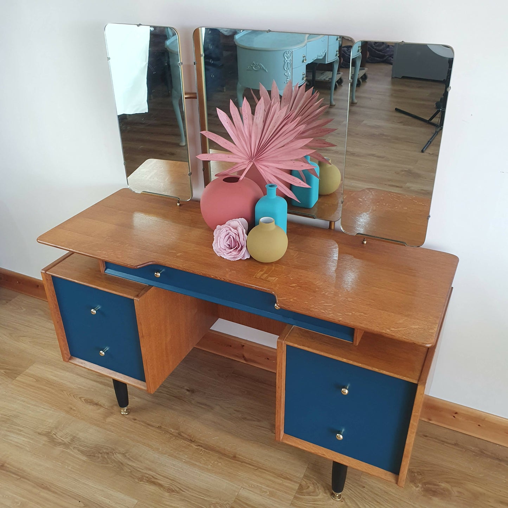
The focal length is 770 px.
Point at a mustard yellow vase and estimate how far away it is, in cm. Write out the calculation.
Position in the image: (267, 241)
Endpoints: (267, 217), (267, 262)
Size in the image = 262 − 217 = 45 px
True size ≈ 12.9 cm
Distance = focal length × true size / size in the image = 770 × 12.9 / 45 = 220.7 cm
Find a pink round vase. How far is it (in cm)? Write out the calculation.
Position in the image: (229, 200)
Endpoints: (201, 209), (261, 191)
Size in the image = √((261 − 201)² + (209 − 191)²) = 63 px
True size ≈ 18.6 cm
Distance = focal length × true size / size in the image = 770 × 18.6 / 63 = 227.3 cm
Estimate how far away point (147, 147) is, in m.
2.634
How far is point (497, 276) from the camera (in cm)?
235.0
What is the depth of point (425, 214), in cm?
228.9
